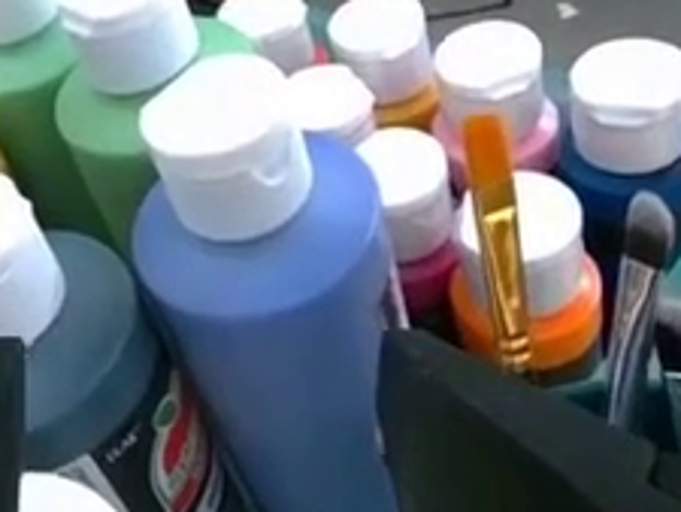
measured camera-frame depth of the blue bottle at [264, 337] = 183 mm
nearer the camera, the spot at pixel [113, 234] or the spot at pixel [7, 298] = the spot at pixel [7, 298]
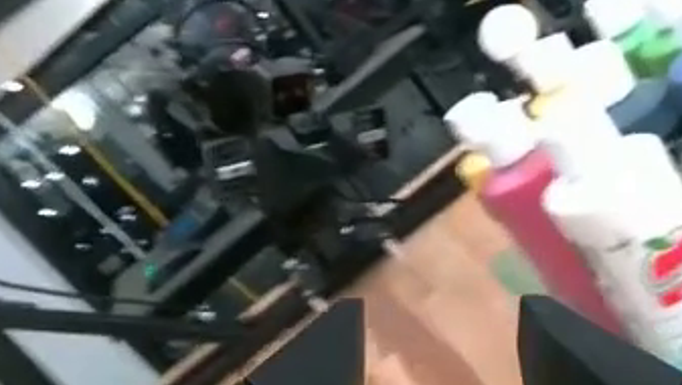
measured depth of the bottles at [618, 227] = 236 mm
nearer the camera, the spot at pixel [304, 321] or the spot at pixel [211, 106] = the spot at pixel [211, 106]
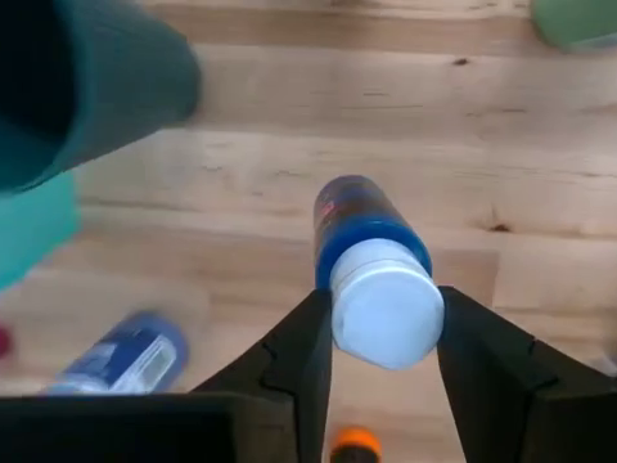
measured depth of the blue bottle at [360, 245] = 106 mm
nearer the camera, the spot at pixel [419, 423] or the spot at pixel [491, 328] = the spot at pixel [491, 328]
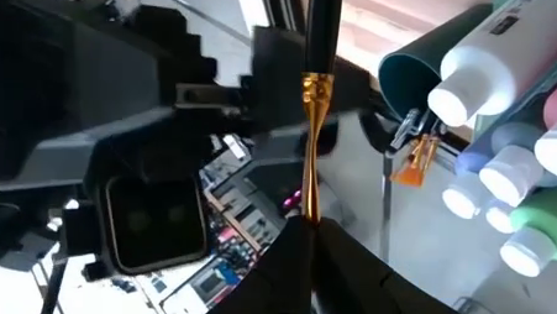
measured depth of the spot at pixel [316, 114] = 105 mm
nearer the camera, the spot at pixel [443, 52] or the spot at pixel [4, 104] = the spot at pixel [4, 104]
